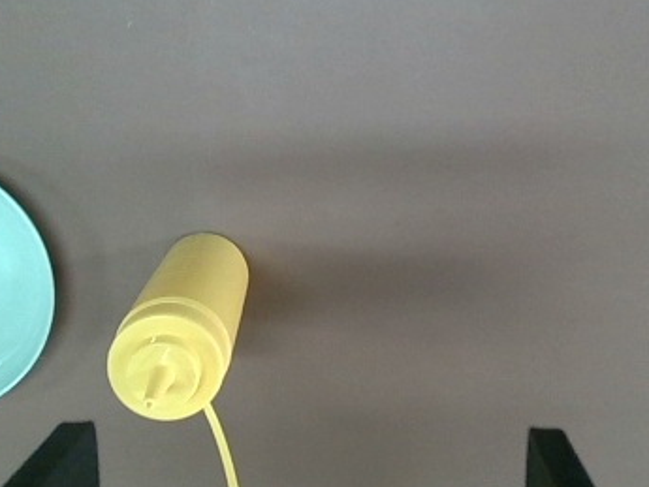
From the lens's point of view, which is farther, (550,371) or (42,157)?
(550,371)

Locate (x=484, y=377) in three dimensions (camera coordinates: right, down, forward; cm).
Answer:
(12.7, 10.4, 57.8)

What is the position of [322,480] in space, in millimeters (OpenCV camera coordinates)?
(0, 189, 605)

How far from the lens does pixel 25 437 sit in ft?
1.956

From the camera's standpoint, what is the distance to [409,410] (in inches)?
23.09

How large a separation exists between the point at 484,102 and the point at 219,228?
0.216 meters

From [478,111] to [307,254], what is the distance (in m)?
0.165

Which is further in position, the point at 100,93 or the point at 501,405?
the point at 501,405

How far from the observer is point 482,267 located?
553 mm

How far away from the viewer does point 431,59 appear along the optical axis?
1.671 feet

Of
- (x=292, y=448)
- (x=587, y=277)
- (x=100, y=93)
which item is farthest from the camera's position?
(x=292, y=448)

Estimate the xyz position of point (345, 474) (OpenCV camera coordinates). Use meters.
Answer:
(0.018, 0.185, 0.603)

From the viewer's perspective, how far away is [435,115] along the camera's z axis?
0.521 metres

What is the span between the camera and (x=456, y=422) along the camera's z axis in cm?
58.9

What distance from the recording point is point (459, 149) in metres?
0.527

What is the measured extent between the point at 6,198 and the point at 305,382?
0.846 feet

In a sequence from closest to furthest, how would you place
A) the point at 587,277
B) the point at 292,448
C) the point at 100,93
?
the point at 100,93, the point at 587,277, the point at 292,448

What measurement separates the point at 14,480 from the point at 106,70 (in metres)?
0.428

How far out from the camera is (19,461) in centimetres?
60.2

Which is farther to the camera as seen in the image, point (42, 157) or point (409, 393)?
point (409, 393)

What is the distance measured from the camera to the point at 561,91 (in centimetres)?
51.4

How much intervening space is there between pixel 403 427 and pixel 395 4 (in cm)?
32.7

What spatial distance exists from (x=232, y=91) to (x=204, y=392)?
221mm
